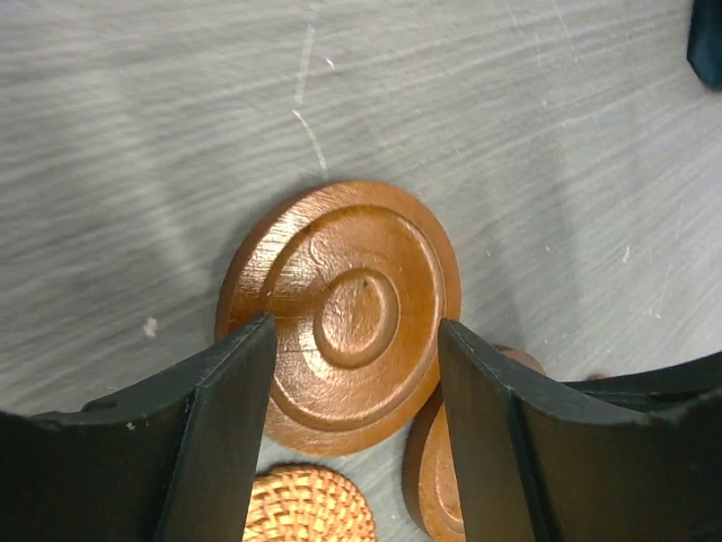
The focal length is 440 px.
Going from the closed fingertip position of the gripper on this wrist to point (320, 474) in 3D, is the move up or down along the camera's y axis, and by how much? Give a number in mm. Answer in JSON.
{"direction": "down", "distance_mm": 65}

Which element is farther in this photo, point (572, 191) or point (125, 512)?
point (572, 191)

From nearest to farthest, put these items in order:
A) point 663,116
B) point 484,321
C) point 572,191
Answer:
1. point 484,321
2. point 572,191
3. point 663,116

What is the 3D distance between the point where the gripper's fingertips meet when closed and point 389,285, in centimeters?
3.4

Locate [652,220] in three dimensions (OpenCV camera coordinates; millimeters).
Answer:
(224, -40, 335)

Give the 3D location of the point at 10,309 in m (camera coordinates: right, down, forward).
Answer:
(-0.094, 0.010, 0.117)

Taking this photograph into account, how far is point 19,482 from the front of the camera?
0.042 meters

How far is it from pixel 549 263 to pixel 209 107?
208 millimetres

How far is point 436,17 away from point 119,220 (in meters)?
0.150

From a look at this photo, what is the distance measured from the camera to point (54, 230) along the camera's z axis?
0.394ft

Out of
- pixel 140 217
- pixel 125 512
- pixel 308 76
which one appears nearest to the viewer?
pixel 125 512

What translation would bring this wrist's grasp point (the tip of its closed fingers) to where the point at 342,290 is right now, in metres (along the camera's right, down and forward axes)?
(-0.005, -0.010, 0.017)

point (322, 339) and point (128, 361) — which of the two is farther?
point (322, 339)

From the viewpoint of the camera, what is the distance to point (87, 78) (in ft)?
0.392

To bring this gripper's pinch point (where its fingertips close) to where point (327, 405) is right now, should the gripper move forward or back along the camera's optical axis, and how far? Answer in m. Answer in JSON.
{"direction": "forward", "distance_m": 0.020}

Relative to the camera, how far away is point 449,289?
19.8 cm

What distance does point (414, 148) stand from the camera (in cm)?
18.9

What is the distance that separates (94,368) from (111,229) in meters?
0.042

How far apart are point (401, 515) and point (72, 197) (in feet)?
0.648

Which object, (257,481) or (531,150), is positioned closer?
(257,481)

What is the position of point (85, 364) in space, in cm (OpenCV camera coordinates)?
(-8.1, 2.7, 12.9)

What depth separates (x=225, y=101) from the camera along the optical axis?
0.141m

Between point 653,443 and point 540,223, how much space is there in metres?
0.224

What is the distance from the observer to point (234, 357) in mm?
101

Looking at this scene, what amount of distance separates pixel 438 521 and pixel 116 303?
18.0 centimetres

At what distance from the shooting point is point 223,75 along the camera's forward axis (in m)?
0.140

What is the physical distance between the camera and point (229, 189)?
14.6 centimetres
